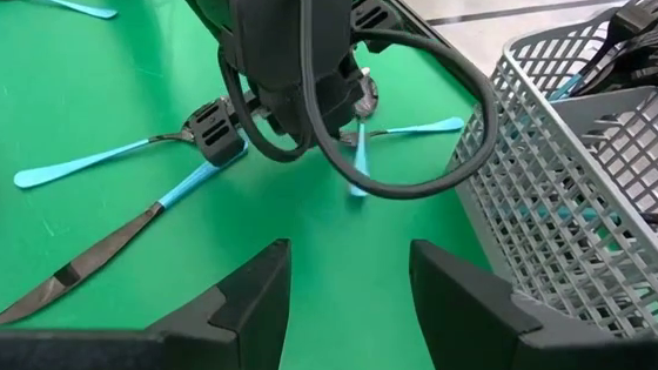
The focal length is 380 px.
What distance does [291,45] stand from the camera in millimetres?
183

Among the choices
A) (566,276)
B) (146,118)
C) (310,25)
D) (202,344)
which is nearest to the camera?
(202,344)

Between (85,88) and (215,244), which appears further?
(85,88)

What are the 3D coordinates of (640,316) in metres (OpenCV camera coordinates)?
(0.157, 0.066, 0.196)

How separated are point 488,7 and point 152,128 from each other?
2.858 metres

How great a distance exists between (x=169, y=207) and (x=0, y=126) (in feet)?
0.641

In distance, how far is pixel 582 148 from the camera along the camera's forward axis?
22.2 cm

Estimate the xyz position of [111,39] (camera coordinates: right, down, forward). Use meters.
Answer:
(-0.268, -0.179, 0.456)

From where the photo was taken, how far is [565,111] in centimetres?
27.0

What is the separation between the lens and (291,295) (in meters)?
0.283

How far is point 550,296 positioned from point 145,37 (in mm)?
506

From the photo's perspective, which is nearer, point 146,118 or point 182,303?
point 182,303

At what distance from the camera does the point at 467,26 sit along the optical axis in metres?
2.429

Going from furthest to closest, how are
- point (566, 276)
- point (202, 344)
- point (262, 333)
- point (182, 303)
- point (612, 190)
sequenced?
point (182, 303), point (566, 276), point (612, 190), point (262, 333), point (202, 344)

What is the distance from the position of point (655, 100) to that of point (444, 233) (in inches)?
6.73

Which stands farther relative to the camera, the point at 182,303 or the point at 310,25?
the point at 182,303

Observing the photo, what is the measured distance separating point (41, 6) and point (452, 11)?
2.558 meters

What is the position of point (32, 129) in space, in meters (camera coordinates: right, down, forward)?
(-0.284, -0.053, 0.351)

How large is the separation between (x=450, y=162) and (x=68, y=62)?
0.433 m

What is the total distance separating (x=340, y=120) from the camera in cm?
26.8

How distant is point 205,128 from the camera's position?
297mm

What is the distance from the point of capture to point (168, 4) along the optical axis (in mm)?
524

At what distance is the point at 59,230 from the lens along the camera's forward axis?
29.0 centimetres
